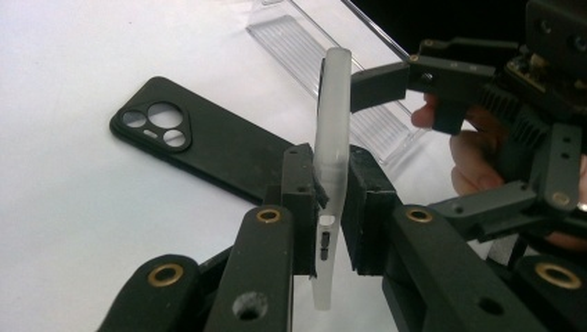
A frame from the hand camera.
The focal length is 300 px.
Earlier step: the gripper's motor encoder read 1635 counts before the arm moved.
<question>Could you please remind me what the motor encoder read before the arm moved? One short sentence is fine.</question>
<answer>The motor encoder read 1635 counts.</answer>
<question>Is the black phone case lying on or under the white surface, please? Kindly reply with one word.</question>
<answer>On</answer>
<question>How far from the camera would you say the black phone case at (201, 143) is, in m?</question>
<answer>0.264 m</answer>
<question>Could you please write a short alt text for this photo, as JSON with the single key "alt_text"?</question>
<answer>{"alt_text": "Black gripper jaws in front of a white surface, with a pale translucent item, a black phone case and a clear plastic tray in view."}</answer>
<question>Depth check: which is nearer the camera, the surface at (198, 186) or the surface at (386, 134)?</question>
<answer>The surface at (198, 186)</answer>
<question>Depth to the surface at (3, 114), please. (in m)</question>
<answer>0.221 m</answer>
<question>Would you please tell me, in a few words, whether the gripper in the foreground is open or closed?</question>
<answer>Closed around an object</answer>
